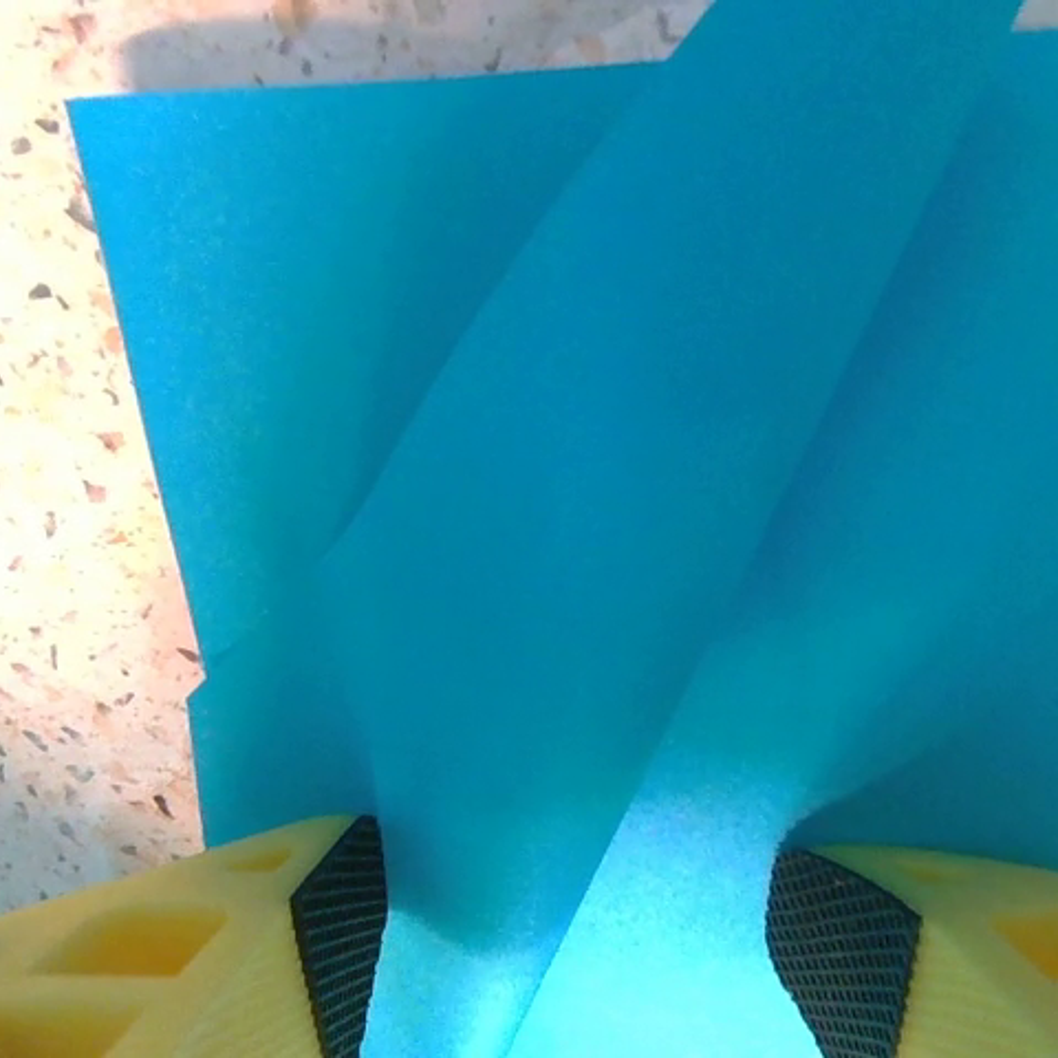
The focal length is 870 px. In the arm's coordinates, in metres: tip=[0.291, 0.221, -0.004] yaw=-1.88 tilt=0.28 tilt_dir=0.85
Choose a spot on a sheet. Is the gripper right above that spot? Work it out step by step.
Sheet: pixel (609, 510)
Going straight down, the gripper lands at: (602, 858)
Error right in the picture: about 0.002 m
Error up in the picture: about 0.040 m
Picture right, in the arm's axes = (cos(yaw), sin(yaw)) = (cos(-1.88), sin(-1.88)) = (-0.304, -0.953)
Picture up, in the arm's axes = (-sin(yaw), cos(yaw)) = (0.953, -0.304)
Move = error right * picture right + error up * picture up = 0.002 * (-0.304, -0.953) + 0.040 * (0.953, -0.304) = (0.038, -0.014) m
Target = tip + move = (0.291, 0.221) + (0.038, -0.014) = (0.329, 0.207) m
Distance to move = sqrt(0.038^2 + (-0.014)^2) = 0.040 m
Lined up (within 0.02 m)? 0.040 >= 0.02, so no
